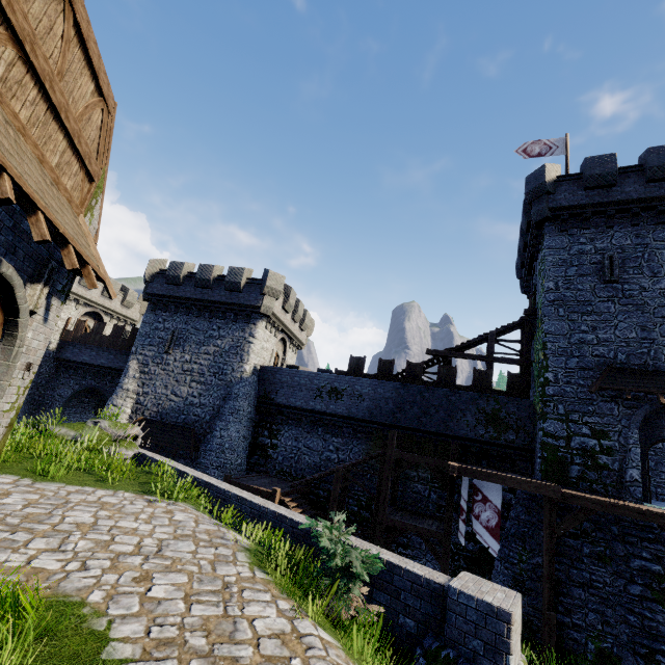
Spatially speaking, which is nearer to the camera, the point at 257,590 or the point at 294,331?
the point at 257,590

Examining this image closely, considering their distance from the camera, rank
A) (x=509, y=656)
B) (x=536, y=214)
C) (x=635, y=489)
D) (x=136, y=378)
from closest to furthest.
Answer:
(x=509, y=656) < (x=635, y=489) < (x=536, y=214) < (x=136, y=378)

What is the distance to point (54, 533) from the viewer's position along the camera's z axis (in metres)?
4.86

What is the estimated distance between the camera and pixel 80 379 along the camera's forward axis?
29078mm

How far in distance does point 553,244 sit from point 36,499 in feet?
74.7

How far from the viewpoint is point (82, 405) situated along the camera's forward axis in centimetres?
3019

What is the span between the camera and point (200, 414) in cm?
2280

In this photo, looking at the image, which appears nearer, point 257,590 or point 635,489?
point 257,590

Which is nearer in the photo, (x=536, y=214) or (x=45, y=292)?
(x=45, y=292)

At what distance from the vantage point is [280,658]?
325 centimetres

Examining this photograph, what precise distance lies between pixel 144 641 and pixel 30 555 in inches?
92.5

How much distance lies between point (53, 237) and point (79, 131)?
268cm

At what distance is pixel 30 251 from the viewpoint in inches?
273

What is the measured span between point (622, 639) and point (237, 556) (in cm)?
1564

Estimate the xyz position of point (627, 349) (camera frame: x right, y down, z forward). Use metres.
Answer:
(13.70, 0.80, 15.46)

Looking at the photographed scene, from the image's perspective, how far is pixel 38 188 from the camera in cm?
584

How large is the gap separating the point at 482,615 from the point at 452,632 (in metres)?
0.60

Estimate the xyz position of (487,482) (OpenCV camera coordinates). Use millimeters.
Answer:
(6482, 6265, 13875)

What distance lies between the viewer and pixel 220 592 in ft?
13.6

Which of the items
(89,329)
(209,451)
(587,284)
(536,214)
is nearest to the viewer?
(587,284)

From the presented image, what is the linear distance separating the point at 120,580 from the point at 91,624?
868 mm

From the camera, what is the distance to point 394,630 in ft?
20.0

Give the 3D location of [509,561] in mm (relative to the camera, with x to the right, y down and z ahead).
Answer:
(7422, 9598, 13930)
